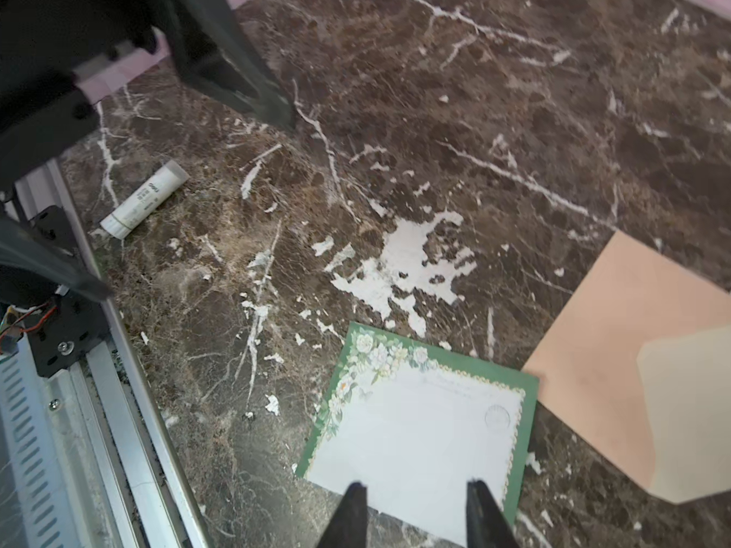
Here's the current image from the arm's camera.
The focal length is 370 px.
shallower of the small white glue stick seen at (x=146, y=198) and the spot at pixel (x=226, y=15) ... the spot at pixel (x=226, y=15)
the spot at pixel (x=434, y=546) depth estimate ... 268 millimeters
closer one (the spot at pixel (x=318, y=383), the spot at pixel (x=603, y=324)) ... the spot at pixel (x=603, y=324)
